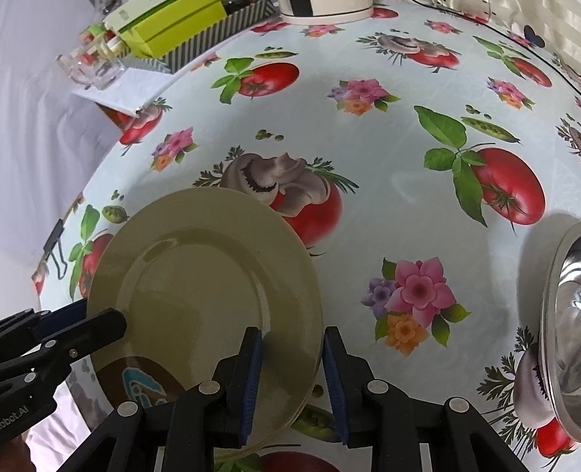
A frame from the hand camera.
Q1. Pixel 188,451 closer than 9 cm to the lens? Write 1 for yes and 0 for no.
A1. 1

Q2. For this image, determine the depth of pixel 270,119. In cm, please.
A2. 22.2 cm.

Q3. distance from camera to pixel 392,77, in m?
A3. 0.217 m.

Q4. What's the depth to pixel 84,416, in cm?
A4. 14.6 cm.

